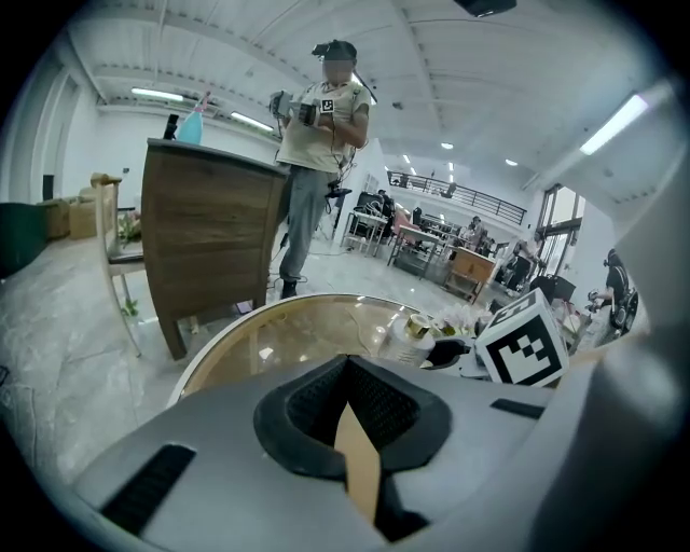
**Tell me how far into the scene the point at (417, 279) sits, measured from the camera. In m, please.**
2.690 m

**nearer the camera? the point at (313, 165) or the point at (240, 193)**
The point at (240, 193)

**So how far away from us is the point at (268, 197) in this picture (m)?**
0.545 m

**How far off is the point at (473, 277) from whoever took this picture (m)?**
2.219 m

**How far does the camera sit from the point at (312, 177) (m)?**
0.816 m

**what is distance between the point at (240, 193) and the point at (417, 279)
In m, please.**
2.748 m

